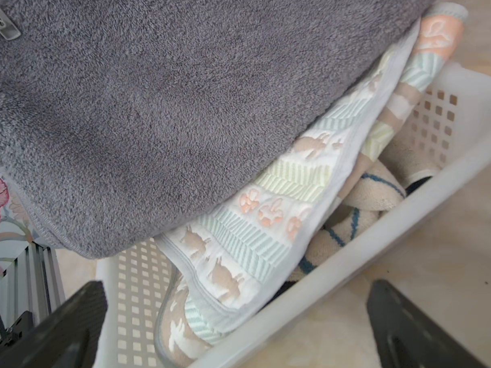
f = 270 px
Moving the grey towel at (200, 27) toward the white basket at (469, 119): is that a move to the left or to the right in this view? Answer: Right.
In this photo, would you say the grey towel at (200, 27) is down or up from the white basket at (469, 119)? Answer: Up.
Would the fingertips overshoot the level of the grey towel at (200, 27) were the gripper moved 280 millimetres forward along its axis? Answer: Yes.
